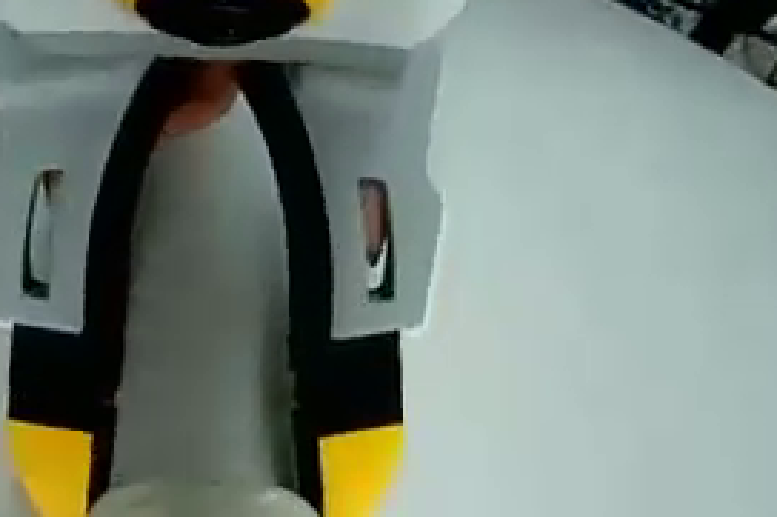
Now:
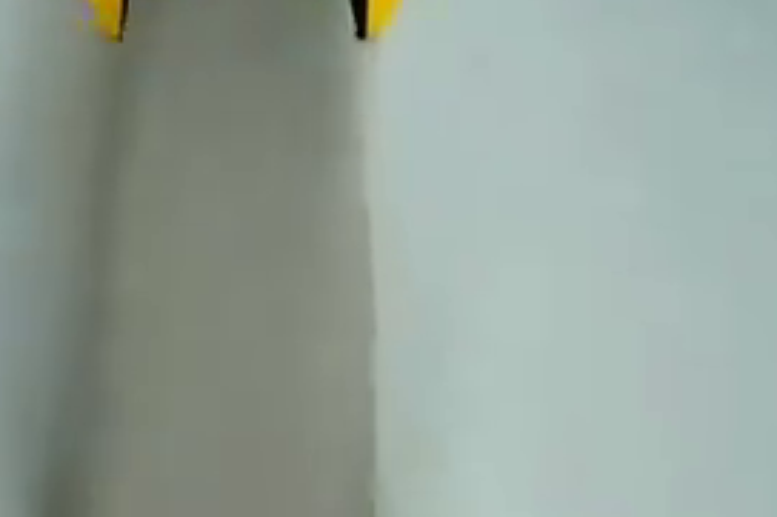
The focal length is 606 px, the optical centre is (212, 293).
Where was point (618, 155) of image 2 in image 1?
out of view
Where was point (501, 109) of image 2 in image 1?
out of view
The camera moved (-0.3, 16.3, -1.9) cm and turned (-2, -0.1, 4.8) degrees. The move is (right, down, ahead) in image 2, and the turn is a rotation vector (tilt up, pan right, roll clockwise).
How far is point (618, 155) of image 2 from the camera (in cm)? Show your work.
Same point in image 1: out of view, so can't triangulate
Depth by eye ≈ 15.8 cm
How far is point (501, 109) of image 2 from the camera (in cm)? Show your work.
Same point in image 1: out of view, so can't triangulate
Depth by eye ≈ 16.2 cm
